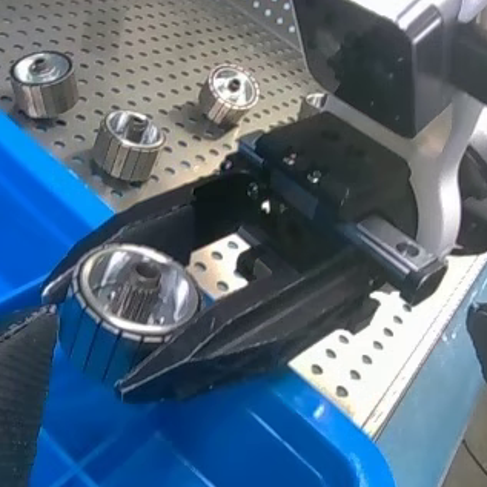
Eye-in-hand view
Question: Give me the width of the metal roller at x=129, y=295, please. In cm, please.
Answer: That'd be about 3.7 cm.

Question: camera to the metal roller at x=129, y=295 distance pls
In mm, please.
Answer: Close to 155 mm.

